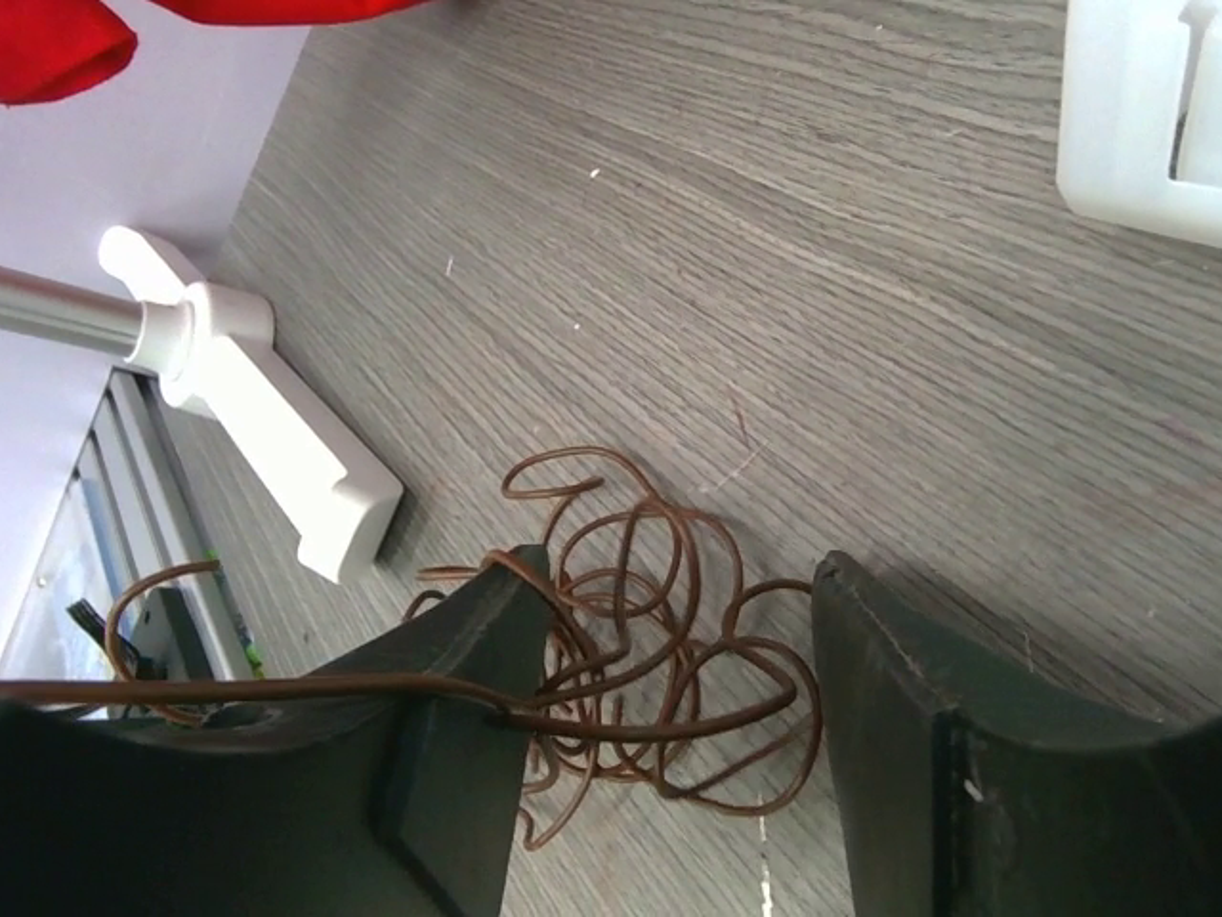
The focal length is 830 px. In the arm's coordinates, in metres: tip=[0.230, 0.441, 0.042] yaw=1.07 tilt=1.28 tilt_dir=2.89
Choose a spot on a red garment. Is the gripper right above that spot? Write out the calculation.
Red garment: pixel (14, 52)
Going straight down, the gripper lands at: (765, 589)
Error right in the picture ≈ -0.131 m
Error up in the picture ≈ 0.129 m
Picture right, in the arm's axes = (cos(yaw), sin(yaw)) = (cos(1.07), sin(1.07)) = (0.480, 0.877)
Picture up, in the arm's axes = (-sin(yaw), cos(yaw)) = (-0.877, 0.480)
Move = error right × picture right + error up × picture up = -0.131 × (0.480, 0.877) + 0.129 × (-0.877, 0.480) = (-0.176, -0.053) m
New position = tip + move = (0.230, 0.441) + (-0.176, -0.053) = (0.054, 0.388) m
Distance to move = √((-0.176)² + (-0.053)²) = 0.184 m
Lined up (within 0.02 m)? 0.184 ≥ 0.02, so no
